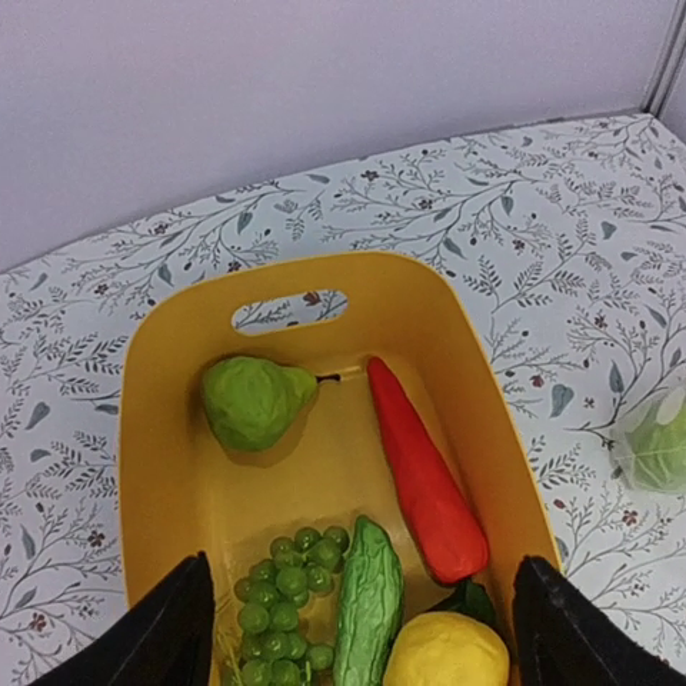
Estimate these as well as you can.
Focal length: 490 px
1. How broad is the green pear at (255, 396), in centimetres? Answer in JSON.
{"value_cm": 6.7}
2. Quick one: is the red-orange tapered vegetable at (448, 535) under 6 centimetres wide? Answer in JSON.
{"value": true}
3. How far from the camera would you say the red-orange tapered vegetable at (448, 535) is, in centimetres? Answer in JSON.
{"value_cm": 28.7}
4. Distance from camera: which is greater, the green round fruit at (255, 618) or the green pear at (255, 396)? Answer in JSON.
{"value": "green pear"}
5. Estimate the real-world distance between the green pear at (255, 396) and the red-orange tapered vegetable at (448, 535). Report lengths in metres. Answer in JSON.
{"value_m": 0.153}
